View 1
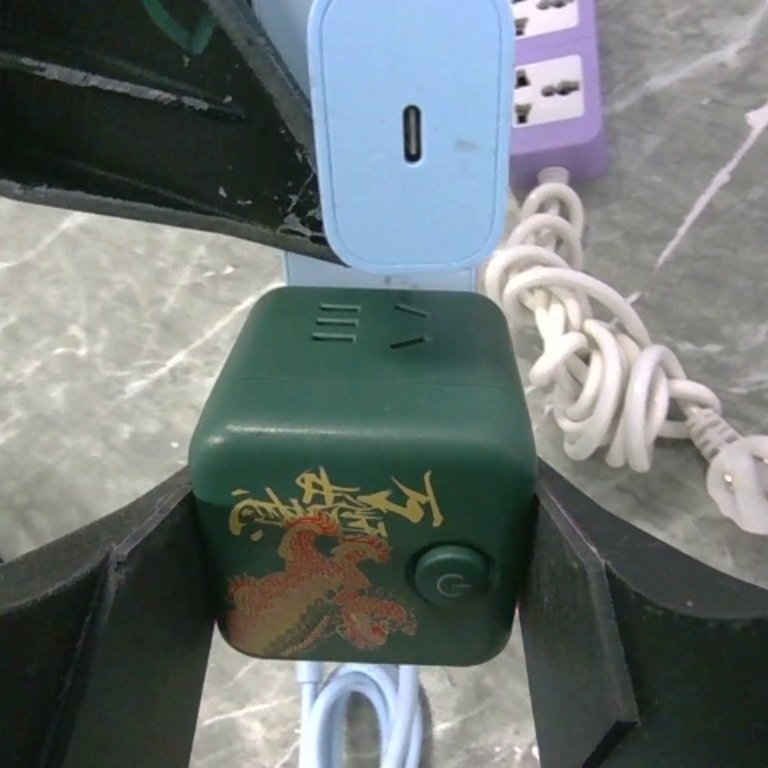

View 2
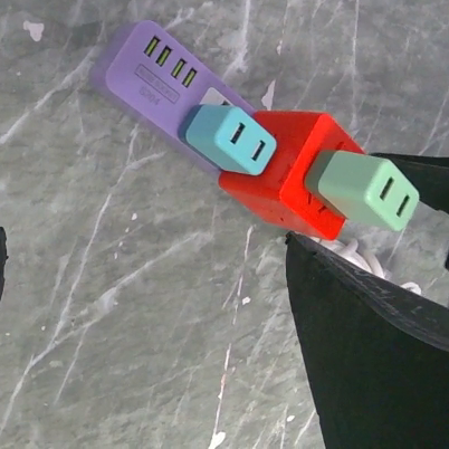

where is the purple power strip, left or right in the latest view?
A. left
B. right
A.
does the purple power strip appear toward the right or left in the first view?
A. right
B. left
A.
